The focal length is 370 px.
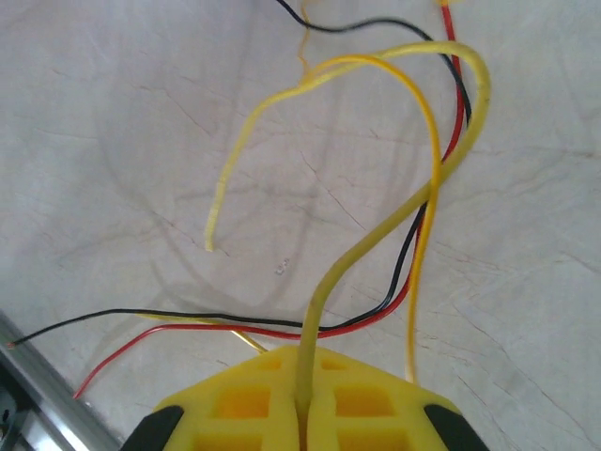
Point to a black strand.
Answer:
(93, 315)

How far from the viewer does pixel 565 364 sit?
0.519 feet

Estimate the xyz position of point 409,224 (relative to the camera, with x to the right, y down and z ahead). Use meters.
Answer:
(0.059, -0.001, 0.191)

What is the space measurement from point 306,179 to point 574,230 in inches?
5.22

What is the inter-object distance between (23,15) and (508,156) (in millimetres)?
447

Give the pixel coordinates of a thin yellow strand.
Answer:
(418, 267)

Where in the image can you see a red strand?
(235,329)

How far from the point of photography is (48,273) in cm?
30.5

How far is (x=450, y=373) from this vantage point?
0.578 ft

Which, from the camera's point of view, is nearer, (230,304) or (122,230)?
(230,304)

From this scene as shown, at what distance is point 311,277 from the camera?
0.689ft

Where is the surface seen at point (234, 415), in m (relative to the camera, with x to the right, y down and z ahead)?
(-0.012, 0.038, 0.073)

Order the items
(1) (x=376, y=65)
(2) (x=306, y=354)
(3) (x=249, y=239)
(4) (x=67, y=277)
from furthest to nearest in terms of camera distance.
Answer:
(4) (x=67, y=277) > (3) (x=249, y=239) > (1) (x=376, y=65) > (2) (x=306, y=354)

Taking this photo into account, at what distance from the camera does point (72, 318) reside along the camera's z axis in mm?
288

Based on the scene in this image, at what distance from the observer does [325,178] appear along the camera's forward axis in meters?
0.21

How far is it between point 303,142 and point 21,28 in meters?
0.34

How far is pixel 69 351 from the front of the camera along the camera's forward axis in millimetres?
285

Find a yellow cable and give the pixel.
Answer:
(310, 331)

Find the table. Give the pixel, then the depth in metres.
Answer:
(113, 141), 0.289 metres

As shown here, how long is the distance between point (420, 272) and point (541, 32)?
128mm

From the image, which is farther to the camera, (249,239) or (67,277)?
(67,277)

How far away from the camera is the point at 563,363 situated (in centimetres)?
15.9
